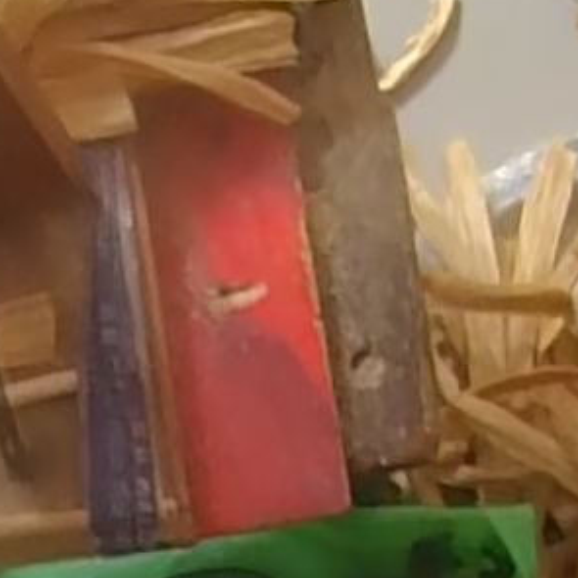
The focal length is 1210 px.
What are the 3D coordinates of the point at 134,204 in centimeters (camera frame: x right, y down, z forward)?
(-4.1, -2.2, 32.0)

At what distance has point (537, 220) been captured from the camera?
0.667 m

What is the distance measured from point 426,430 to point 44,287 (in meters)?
0.110

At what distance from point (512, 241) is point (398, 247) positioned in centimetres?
33.8

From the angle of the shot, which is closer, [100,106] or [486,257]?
[100,106]

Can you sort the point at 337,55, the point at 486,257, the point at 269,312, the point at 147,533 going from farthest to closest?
the point at 486,257 > the point at 337,55 > the point at 269,312 > the point at 147,533

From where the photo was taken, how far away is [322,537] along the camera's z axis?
1.722 feet

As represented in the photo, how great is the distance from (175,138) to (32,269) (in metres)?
0.056

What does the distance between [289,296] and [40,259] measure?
0.221 ft

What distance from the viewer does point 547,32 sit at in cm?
84.2

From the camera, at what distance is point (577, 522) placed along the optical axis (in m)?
0.610

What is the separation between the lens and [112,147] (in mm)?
327

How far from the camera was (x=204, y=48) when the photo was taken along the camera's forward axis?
0.339 metres

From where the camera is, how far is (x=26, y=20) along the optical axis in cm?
31.1

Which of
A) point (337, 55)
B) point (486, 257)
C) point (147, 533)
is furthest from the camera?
point (486, 257)

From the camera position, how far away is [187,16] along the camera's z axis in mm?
340

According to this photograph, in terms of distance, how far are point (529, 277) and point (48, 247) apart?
0.380 meters

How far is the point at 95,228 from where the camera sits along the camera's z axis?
317 mm

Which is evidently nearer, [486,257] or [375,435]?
[375,435]

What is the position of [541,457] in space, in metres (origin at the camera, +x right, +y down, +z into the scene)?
(0.115, 0.077, 0.556)

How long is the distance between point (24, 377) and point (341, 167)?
11.0 cm

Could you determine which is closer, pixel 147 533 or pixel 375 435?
pixel 147 533

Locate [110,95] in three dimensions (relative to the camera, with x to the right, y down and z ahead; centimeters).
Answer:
(-4.8, -5.2, 32.5)
